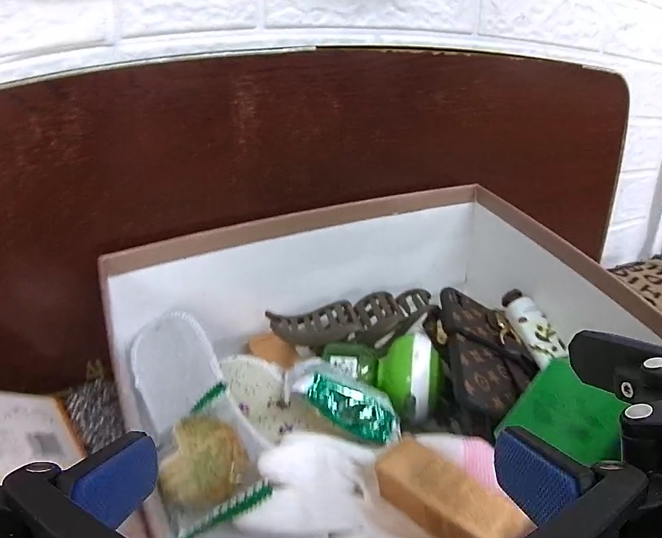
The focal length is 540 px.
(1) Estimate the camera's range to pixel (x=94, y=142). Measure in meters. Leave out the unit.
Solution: 0.305
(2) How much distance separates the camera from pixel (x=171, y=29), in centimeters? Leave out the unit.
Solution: 32.2
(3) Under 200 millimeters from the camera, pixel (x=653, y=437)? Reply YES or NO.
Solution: YES.
